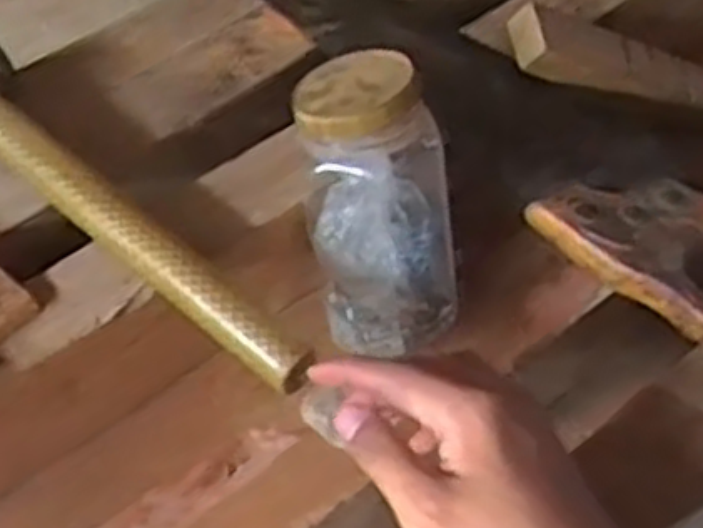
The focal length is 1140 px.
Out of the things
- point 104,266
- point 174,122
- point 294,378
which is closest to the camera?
point 294,378

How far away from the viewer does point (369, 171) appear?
576mm

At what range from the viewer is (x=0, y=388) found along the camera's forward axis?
0.548 meters

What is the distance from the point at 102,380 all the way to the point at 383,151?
18.9cm

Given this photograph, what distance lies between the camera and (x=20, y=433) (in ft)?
1.858

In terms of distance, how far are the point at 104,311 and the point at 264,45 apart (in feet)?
0.669

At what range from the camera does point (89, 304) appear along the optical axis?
58.0 centimetres

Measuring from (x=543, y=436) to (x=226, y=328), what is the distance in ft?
0.526

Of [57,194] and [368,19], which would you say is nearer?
[57,194]

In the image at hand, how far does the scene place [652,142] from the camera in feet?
2.173

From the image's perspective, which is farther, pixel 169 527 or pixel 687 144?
pixel 687 144

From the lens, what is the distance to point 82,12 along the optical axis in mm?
909

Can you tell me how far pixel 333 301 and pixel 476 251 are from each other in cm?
9.3

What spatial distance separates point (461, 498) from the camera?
45.2 cm

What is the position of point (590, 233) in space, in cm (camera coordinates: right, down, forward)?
(12.4, -1.6, 59.0)

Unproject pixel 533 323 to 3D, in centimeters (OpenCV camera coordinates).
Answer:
(10.5, 3.4, 65.3)

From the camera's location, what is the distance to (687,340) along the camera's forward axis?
22.85 inches

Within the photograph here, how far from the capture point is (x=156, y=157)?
65.4 cm

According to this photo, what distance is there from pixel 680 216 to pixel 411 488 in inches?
9.69

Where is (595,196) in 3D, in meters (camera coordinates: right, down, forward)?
(0.129, -0.036, 0.604)

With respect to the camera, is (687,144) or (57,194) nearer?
(57,194)

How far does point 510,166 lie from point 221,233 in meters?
0.161

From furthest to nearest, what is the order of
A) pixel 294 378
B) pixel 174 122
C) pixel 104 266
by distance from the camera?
pixel 174 122 > pixel 104 266 > pixel 294 378
